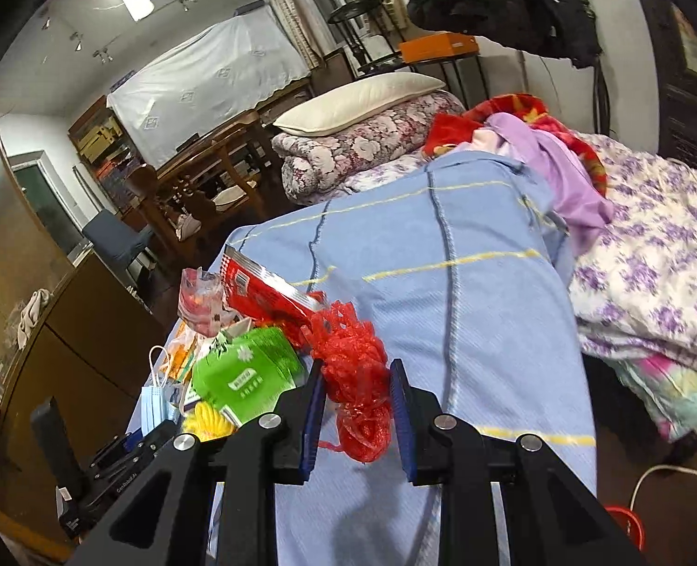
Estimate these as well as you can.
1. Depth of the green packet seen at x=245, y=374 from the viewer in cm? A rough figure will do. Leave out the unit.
20
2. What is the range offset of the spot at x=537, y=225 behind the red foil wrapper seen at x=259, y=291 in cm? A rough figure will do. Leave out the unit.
9
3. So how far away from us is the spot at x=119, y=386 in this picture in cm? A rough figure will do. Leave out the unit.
71
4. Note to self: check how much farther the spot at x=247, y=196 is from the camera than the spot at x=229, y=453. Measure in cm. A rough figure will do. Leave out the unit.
102
